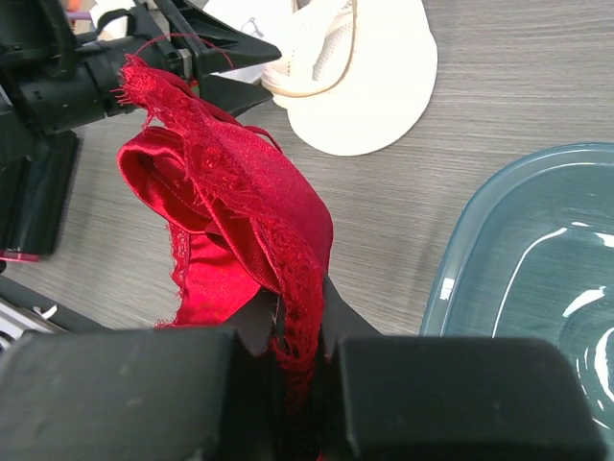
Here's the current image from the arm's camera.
- 3D dist the bra at pixel (230, 192) to the spot at (366, 169): 28.6 cm.
- lens-to-spot at (387, 297) distance: 34.2 cm.
- far object the spot at (483, 46) vs the bra at pixel (230, 192): The spot at (483, 46).
